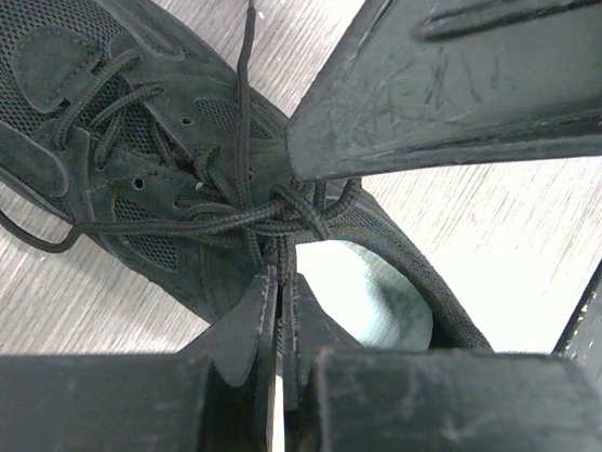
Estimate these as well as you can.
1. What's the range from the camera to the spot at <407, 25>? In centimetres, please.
The camera is 8.7 centimetres from the spot at <407, 25>.
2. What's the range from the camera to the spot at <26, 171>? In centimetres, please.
The camera is 16.2 centimetres from the spot at <26, 171>.
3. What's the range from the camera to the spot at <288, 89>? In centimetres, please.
The camera is 25.3 centimetres from the spot at <288, 89>.
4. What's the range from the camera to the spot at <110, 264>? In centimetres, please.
The camera is 22.8 centimetres from the spot at <110, 264>.
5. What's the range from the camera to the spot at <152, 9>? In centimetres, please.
The camera is 18.2 centimetres from the spot at <152, 9>.
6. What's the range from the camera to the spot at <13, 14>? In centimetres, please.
The camera is 15.0 centimetres from the spot at <13, 14>.
